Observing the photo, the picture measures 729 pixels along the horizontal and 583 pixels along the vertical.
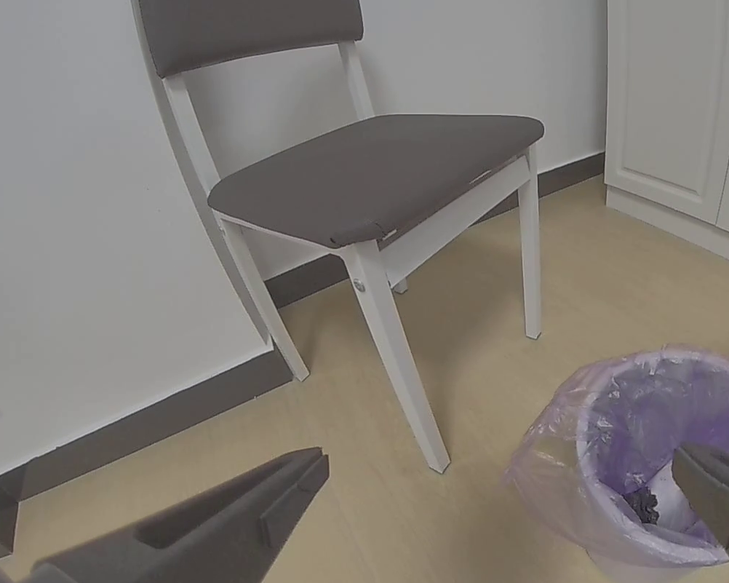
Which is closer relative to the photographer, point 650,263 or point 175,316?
point 175,316

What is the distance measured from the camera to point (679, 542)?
186mm

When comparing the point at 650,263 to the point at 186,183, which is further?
the point at 650,263

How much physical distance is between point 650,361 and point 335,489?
507 mm

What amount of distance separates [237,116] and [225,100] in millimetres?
46

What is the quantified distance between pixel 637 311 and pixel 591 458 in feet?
1.833

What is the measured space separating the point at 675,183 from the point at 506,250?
513 millimetres

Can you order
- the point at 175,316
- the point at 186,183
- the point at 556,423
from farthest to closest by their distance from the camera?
the point at 175,316 > the point at 186,183 > the point at 556,423

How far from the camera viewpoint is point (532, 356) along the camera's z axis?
675 mm

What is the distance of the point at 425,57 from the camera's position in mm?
856

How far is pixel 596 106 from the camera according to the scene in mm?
1066

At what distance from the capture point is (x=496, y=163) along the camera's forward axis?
0.399 meters

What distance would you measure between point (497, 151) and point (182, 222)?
0.504 meters

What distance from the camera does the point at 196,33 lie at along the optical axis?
475mm

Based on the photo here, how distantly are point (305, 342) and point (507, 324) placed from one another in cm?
46.9

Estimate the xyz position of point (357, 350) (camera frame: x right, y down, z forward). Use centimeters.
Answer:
(-1.7, 12.8, 84.1)

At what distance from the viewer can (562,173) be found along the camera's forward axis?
116.3 cm

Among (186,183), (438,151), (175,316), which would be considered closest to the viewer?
(438,151)

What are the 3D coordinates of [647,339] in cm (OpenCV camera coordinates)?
(54.6, 10.6, 59.8)

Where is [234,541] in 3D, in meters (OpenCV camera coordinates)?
(-0.028, 0.048, 0.069)

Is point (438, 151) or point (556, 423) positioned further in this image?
point (438, 151)

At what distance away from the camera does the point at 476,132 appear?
0.461 meters

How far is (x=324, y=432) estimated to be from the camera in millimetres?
690
